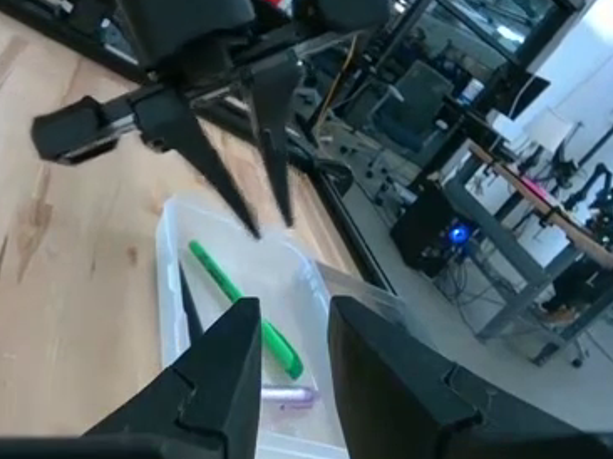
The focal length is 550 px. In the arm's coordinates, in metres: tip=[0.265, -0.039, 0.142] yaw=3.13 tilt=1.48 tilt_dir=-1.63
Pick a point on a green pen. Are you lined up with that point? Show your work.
Green pen: at (275, 339)
Spot straight below the gripper: below the image
Error right in the image: about 0.087 m
Error up in the image: about 0.216 m
Image right, in the arm's axes = (cos(yaw), sin(yaw)) = (cos(3.13), sin(3.13)) = (-1.000, 0.012)
Image up, in the arm's axes = (-sin(yaw), cos(yaw)) = (-0.012, -1.000)
Move = error right * image right + error up * image up = 0.087 * (-1.000, 0.012) + 0.216 * (-0.012, -1.000) = (-0.090, -0.215) m
Goal = tip + move = (0.265, -0.039) + (-0.090, -0.215) = (0.175, -0.254) m
Distance to move = sqrt((-0.090)^2 + (-0.215)^2) = 0.233 m
Lined up (within 0.02 m)? 0.233 >= 0.02, so no
